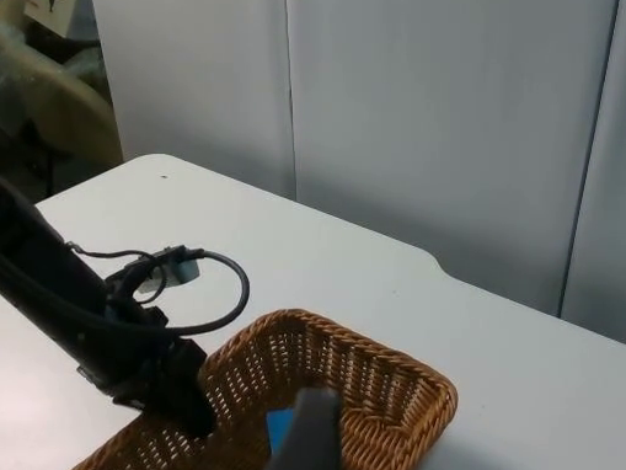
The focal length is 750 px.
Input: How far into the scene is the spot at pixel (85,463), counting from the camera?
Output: Approximately 55.8 cm
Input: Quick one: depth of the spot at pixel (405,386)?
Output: Approximately 65.4 cm
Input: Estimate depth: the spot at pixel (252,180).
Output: Approximately 115.1 cm
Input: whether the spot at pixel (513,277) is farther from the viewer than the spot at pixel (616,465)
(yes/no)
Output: Yes
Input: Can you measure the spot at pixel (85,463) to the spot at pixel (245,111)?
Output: Approximately 63.9 cm
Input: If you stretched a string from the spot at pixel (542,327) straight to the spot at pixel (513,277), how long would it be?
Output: Approximately 11.3 cm
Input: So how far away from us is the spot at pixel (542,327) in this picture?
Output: Approximately 80.5 cm
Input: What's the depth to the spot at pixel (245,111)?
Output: Approximately 108.9 cm
